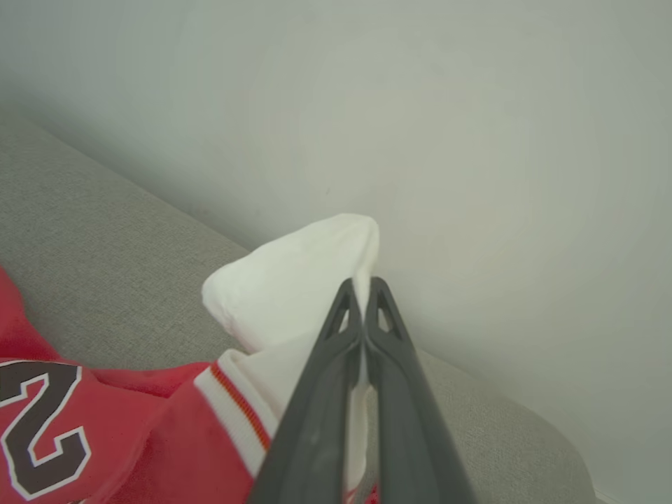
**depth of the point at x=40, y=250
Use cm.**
31.0 cm.

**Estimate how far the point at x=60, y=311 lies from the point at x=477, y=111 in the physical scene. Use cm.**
39.3 cm.

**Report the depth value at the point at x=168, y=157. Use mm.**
534 mm.

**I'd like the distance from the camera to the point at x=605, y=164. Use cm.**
29.1 cm.

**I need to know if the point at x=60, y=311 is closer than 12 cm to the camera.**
No.

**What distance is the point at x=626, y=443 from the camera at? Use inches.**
19.2 in.

